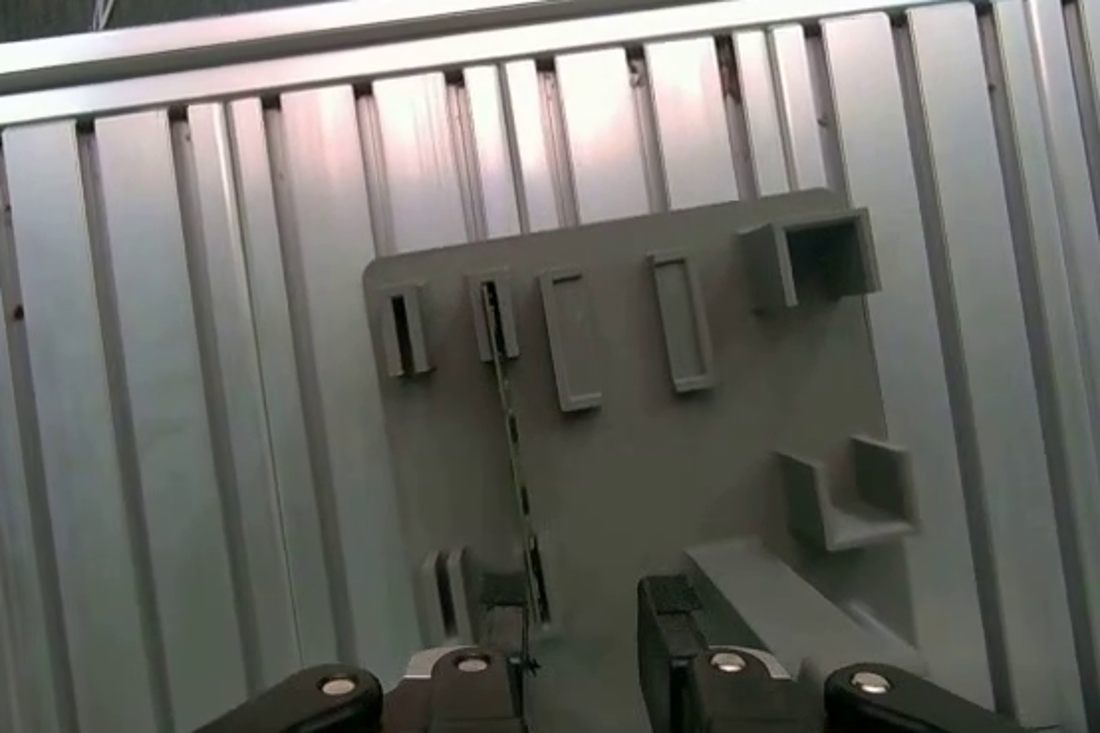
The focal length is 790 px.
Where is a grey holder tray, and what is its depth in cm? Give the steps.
Position in the image: (686, 350)
Opposite edges: (403, 517), (879, 441)
Span in pixels = √((879 − 403)² + (517 − 441)²) = 482 px
True span ≈ 19.9 cm
Distance = focal length × true span / span in pixels = 790 × 19.9 / 482 = 32.6 cm
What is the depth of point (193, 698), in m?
0.33
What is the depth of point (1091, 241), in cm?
34.4
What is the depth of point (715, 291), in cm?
33.1
